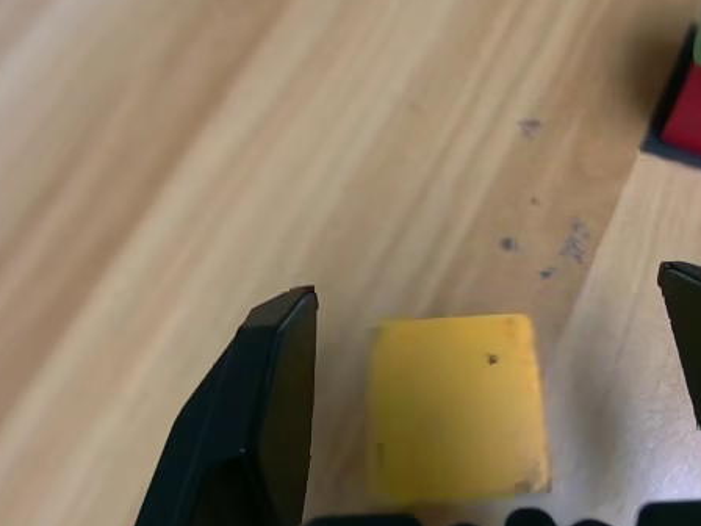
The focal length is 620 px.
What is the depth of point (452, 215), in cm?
19.3
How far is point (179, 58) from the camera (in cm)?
22.5
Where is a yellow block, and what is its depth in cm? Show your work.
Position in the image: (459, 407)
Endpoints: (450, 319), (459, 503)
Size in pixels = √((459 − 450)² + (503 − 319)²) = 184 px
Actual size ≈ 4.0 cm
Distance = focal length × actual size / size in pixels = 620 × 4.0 / 184 = 13.5 cm
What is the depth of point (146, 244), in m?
0.20
